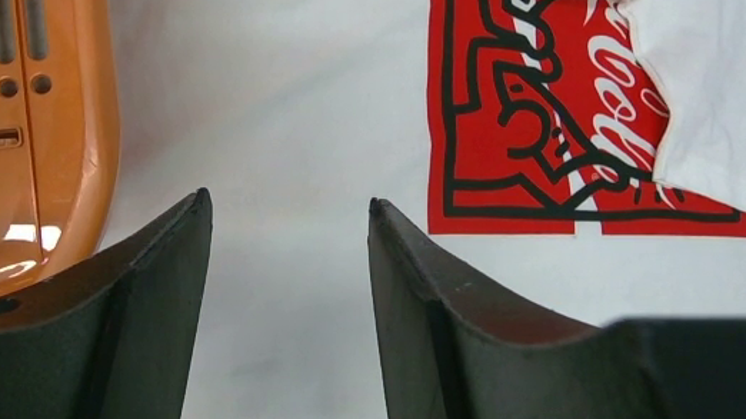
Q: is the cloth located at column 273, row 39 left of my fingertips?
A) No
B) Yes
A: B
Q: Assess: does a 400 millimeters forward motion of the gripper take the fingertips past the cloth located at column 273, row 39?
A) No
B) Yes
A: B
